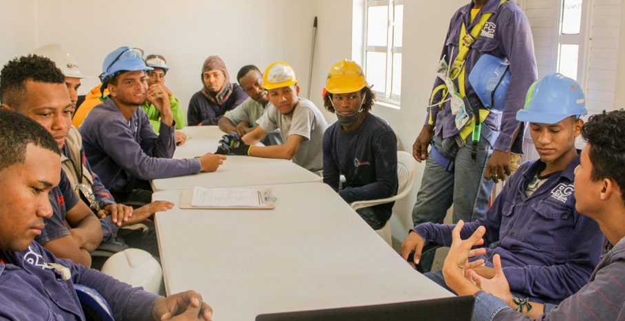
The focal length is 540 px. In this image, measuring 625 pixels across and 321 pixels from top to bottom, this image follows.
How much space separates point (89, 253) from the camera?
2.04 m

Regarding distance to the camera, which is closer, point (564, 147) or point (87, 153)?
point (564, 147)

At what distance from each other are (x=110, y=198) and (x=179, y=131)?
1.65m

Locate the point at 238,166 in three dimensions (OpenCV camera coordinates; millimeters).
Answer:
(-442, 35, 3235)

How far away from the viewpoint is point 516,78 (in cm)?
233

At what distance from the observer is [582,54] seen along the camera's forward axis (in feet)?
8.24

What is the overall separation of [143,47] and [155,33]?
0.20 m

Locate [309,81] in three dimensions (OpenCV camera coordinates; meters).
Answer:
(-0.03, -0.94, 6.45)

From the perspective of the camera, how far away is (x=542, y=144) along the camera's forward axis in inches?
71.5

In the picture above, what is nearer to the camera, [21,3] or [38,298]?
[38,298]

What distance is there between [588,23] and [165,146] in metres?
2.41

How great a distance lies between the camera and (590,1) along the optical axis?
2.44 metres

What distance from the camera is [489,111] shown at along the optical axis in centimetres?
251

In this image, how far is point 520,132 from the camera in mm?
2347

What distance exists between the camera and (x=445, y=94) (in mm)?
2761

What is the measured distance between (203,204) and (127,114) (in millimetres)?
988

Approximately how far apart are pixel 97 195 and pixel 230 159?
3.54ft

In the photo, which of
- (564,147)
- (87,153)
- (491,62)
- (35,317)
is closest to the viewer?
(35,317)

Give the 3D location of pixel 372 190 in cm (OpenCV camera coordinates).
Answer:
(32, 16, 290)

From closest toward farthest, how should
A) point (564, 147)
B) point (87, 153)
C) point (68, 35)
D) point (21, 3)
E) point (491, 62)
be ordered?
point (564, 147) < point (491, 62) < point (87, 153) < point (21, 3) < point (68, 35)

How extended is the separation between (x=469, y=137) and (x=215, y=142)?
7.12 feet

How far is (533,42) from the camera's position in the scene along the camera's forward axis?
283 cm

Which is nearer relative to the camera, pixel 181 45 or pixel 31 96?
pixel 31 96
